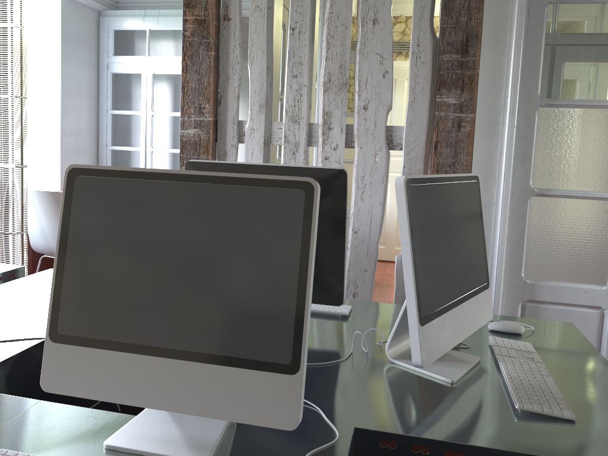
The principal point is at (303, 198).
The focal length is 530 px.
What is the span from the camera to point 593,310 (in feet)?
8.00

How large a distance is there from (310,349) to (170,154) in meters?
5.56

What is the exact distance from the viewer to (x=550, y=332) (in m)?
1.63

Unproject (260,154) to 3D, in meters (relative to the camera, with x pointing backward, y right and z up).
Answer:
(-2.69, -0.22, 0.23)

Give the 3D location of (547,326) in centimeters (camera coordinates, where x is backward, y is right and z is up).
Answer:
(-169, 78, -41)

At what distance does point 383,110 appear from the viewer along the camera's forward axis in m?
2.55

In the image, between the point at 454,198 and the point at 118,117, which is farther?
the point at 118,117

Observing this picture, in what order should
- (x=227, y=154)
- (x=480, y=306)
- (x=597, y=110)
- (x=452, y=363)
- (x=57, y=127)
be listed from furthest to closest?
(x=57, y=127) > (x=227, y=154) > (x=597, y=110) > (x=480, y=306) > (x=452, y=363)

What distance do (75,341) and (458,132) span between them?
77.0 inches

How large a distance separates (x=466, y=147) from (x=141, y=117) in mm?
4732

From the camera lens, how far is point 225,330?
895 mm

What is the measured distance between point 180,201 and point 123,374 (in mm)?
319

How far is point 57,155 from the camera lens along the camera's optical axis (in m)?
5.77

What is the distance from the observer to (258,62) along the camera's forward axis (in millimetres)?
2655

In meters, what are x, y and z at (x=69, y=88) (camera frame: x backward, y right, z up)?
(-5.83, -2.60, 1.22)

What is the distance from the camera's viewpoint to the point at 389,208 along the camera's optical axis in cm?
604

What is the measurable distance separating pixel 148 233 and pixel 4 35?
2.68m

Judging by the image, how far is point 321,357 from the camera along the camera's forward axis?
4.45ft

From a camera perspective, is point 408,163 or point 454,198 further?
point 408,163

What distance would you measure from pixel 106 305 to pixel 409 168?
1.85 metres

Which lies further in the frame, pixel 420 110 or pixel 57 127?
pixel 57 127

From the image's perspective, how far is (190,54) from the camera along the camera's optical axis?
2683 millimetres

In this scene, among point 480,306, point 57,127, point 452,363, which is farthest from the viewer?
point 57,127
